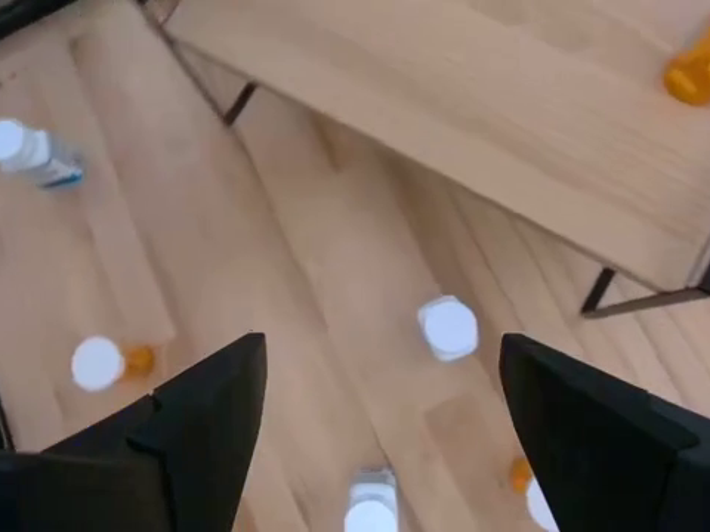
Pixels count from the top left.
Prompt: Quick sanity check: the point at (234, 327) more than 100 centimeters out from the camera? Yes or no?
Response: No

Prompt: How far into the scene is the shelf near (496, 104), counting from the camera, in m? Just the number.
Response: 0.323

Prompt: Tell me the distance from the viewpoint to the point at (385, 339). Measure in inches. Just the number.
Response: 17.6

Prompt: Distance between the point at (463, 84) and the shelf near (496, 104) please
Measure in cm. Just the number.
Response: 2.6

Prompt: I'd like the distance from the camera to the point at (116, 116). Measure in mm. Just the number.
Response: 516

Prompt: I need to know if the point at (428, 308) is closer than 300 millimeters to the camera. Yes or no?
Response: No

